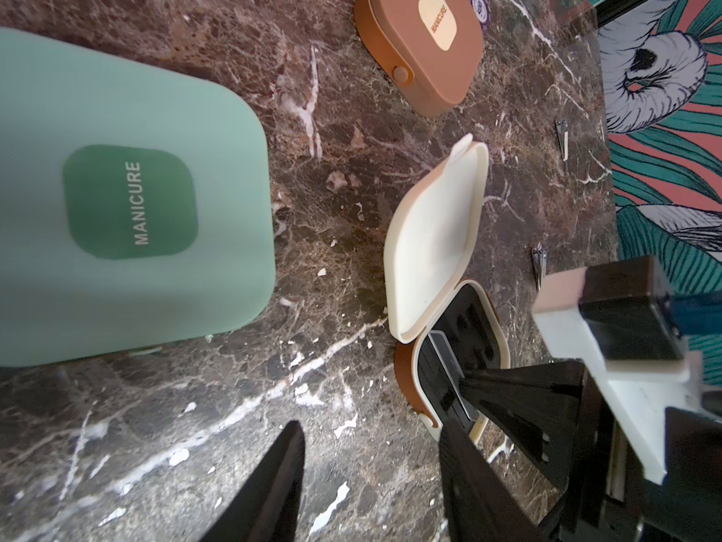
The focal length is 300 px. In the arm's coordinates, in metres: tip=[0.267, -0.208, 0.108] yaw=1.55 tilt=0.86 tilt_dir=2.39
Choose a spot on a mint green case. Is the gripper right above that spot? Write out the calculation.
Mint green case: at (108, 197)
Spot straight below the gripper: (264, 379)
Offset right in the picture ≈ -0.072 m
Offset up in the picture ≈ 0.076 m
Picture right, in the arm's axes = (cos(yaw), sin(yaw)) = (cos(1.55), sin(1.55)) = (0.021, 1.000)
Picture up, in the arm's axes = (-sin(yaw), cos(yaw)) = (-1.000, 0.021)
Move = offset right * picture right + offset up * picture up = -0.072 * (0.021, 1.000) + 0.076 * (-1.000, 0.021) = (-0.078, -0.070) m
New position = tip + move = (0.267, -0.208) + (-0.078, -0.070) = (0.189, -0.278) m
Distance to move = sqrt((-0.078)^2 + (-0.070)^2) = 0.105 m
Lined up (within 0.02 m)? 0.105 >= 0.02, so no
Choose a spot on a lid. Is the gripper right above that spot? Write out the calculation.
Lid: at (436, 235)
Spot straight below the gripper: (264, 379)
Offset right in the picture ≈ 0.084 m
Offset up in the picture ≈ 0.079 m
Picture right, in the arm's axes = (cos(yaw), sin(yaw)) = (cos(1.55), sin(1.55)) = (0.021, 1.000)
Picture up, in the arm's axes = (-sin(yaw), cos(yaw)) = (-1.000, 0.021)
Move = offset right * picture right + offset up * picture up = 0.084 * (0.021, 1.000) + 0.079 * (-1.000, 0.021) = (-0.077, 0.086) m
New position = tip + move = (0.267, -0.208) + (-0.077, 0.086) = (0.190, -0.122) m
Distance to move = sqrt((-0.077)^2 + 0.086^2) = 0.115 m
Lined up (within 0.02 m)? 0.115 >= 0.02, so no
